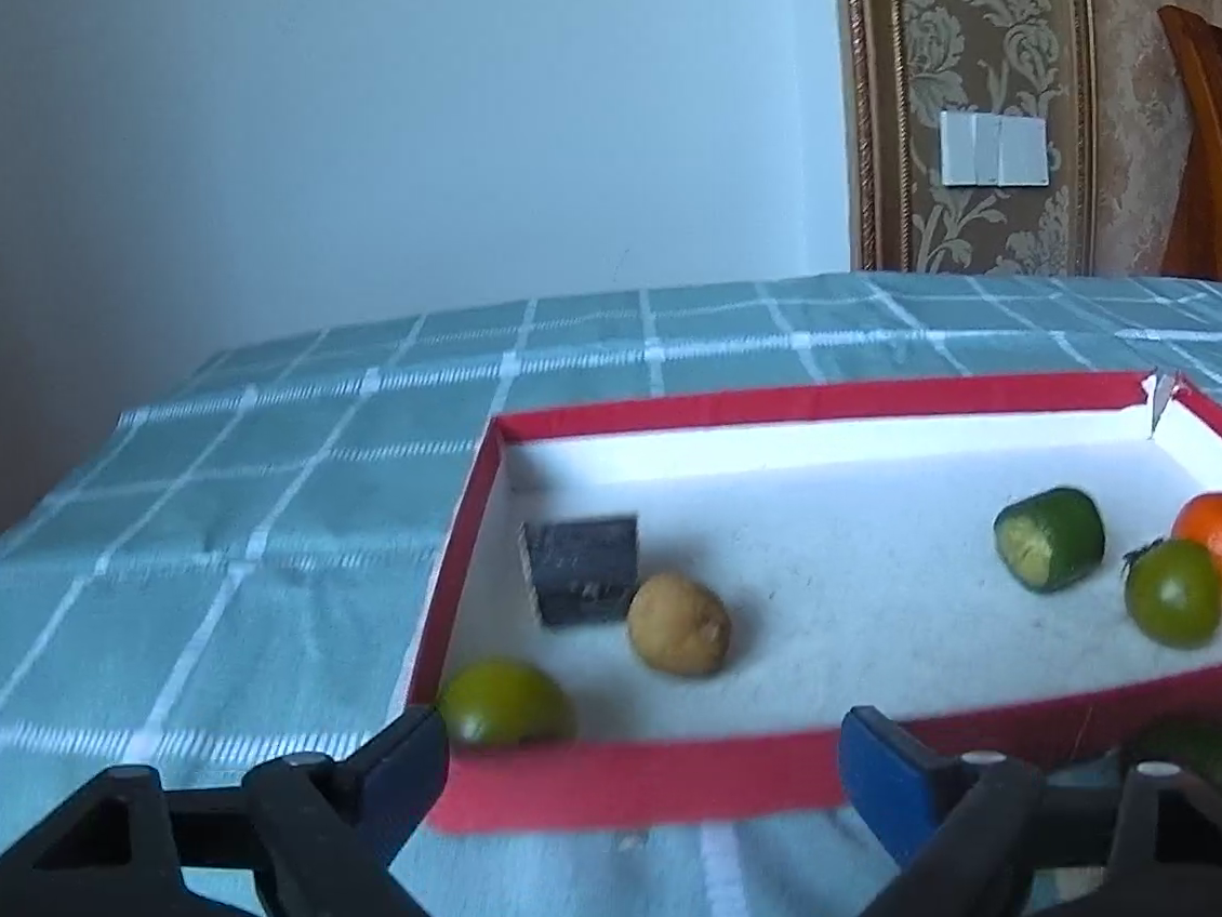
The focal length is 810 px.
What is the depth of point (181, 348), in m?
0.74
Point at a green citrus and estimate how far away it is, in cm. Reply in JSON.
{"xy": [1174, 593], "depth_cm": 20.7}
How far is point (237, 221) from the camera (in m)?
0.71
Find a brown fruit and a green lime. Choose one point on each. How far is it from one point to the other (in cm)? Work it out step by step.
Brown fruit: at (680, 625), depth ≈ 21.8 cm
Green lime: at (504, 701), depth ≈ 18.4 cm
Difference in the image plane ≈ 4.5 cm
Depth difference = 21.8 − 18.4 = 3.4 cm
Distance = √(difference in the image plane² + depth difference²) = √(4.5² + 3.4²) = 5.6 cm
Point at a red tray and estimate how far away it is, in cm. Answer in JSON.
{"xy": [626, 801], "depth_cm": 17.8}
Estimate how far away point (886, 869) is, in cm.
17.0
